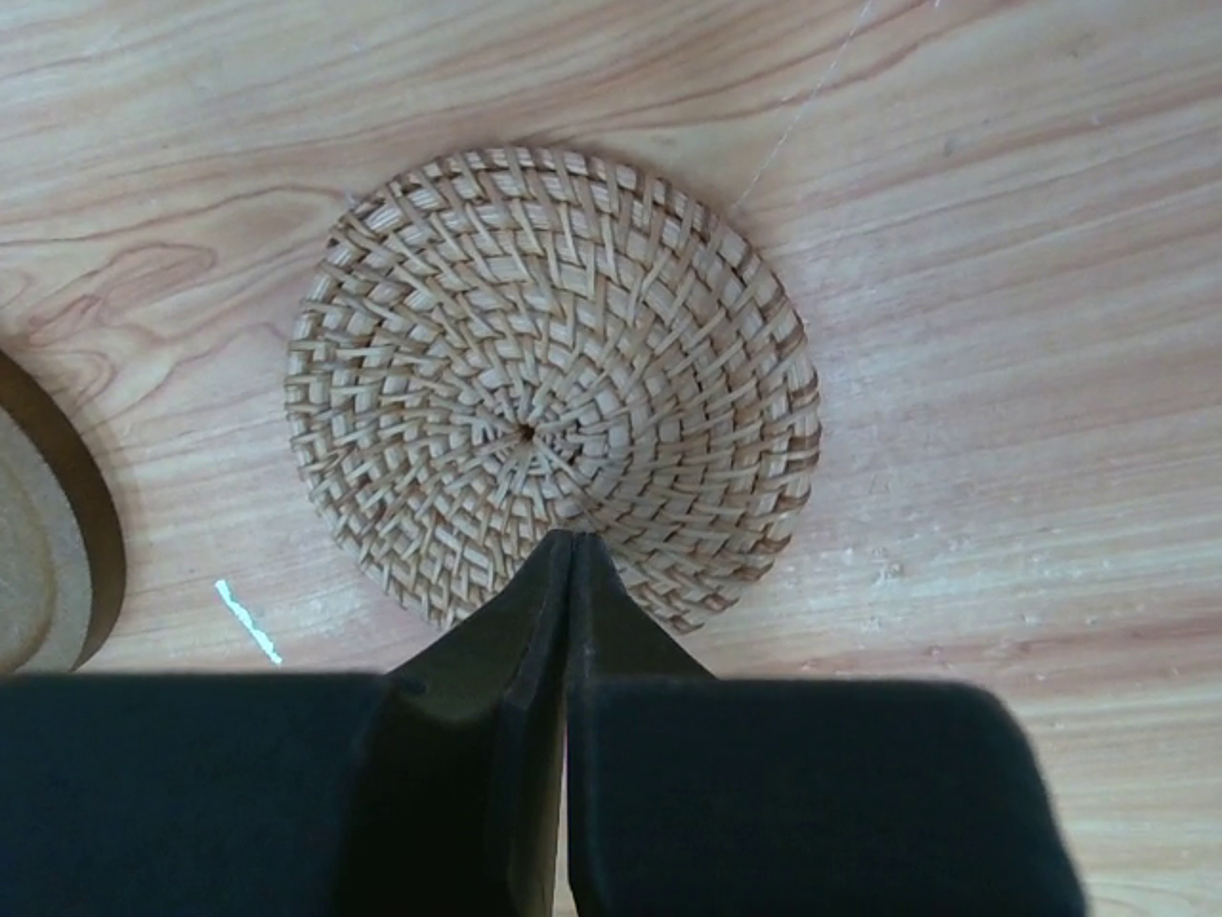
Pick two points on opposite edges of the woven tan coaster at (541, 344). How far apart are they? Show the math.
True span ≈ 10.4 cm
Edge pixels: (287, 381), (816, 394)
Apparent span = √((816 − 287)² + (394 − 381)²) = 529 px
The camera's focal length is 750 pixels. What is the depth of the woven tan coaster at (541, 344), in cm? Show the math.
Depth = focal length × true span ÷ apparent span = 750 × 10.4 ÷ 529 = 14.7 cm
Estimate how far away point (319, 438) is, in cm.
15.3
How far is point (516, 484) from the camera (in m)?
0.150
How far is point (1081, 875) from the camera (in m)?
0.173
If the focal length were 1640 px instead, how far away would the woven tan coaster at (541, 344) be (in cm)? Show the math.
Depth = focal length × true span ÷ apparent span = 1640 × 10.4 ÷ 529 = 32.2 cm
